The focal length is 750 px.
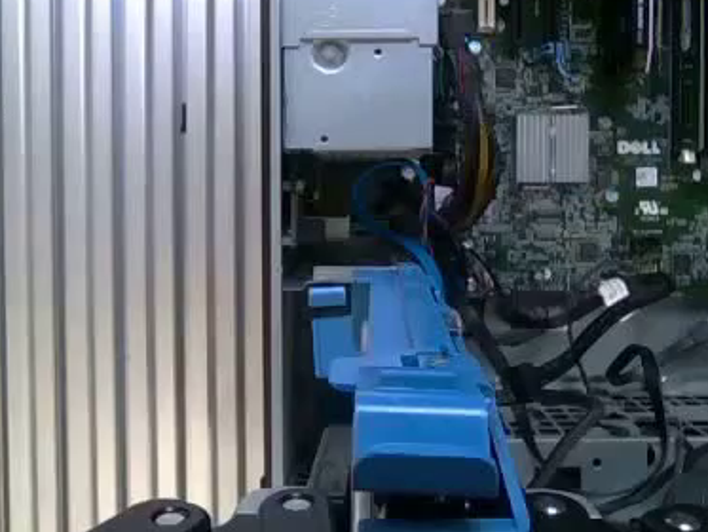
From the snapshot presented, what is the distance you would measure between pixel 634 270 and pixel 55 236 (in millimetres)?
366

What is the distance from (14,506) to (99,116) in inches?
10.30

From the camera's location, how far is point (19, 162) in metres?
0.476

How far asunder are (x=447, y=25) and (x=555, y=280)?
17.1 cm

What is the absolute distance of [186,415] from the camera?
494 millimetres

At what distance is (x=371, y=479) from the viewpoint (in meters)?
0.111

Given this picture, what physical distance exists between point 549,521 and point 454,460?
1.9 centimetres

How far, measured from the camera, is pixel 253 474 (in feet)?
1.633

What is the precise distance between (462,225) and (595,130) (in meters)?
0.121

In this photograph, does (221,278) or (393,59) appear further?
(221,278)

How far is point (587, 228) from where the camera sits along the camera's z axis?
0.458 metres

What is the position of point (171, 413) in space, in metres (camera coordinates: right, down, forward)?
(-0.119, 0.095, 0.494)

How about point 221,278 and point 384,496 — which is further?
point 221,278

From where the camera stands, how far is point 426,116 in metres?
0.311

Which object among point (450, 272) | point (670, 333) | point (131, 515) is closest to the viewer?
point (131, 515)

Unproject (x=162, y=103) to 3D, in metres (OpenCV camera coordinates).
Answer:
(-0.123, -0.104, 0.475)

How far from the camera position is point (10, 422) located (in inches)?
19.36

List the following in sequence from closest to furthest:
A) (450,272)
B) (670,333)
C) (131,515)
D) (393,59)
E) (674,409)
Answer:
(131,515)
(393,59)
(450,272)
(674,409)
(670,333)

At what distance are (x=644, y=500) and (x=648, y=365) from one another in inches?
2.72

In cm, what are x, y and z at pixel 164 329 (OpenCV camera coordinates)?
(-12.3, 4.1, 48.8)

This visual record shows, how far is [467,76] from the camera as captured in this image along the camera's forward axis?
0.376m

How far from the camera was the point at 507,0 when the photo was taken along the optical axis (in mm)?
442

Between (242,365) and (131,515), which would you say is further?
(242,365)
